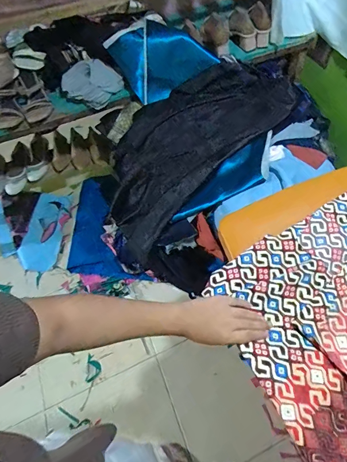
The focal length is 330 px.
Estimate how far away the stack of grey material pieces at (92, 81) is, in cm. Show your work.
Opposite edges: (70, 100), (107, 65)
Real size ≈ 16.7 cm
Size in the image = √((107 - 70)² + (100 - 65)²) = 51 px
Depth = focal length × real size / size in the image = 330 × 16.7 / 51 = 108.1 cm
